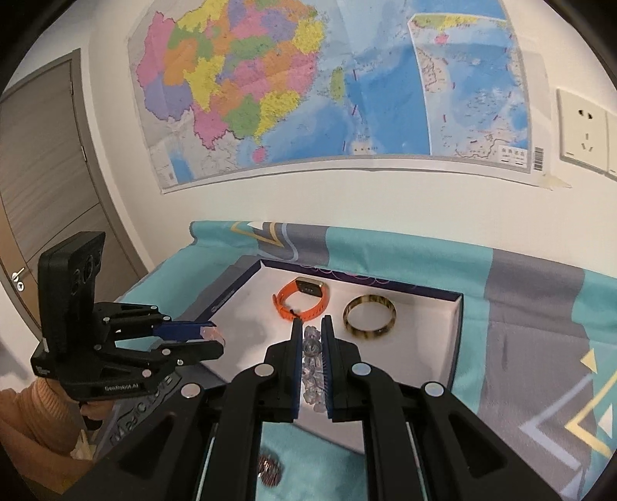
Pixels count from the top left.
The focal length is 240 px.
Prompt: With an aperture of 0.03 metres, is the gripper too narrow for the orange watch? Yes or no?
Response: Yes.

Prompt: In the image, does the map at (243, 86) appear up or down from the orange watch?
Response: Up.

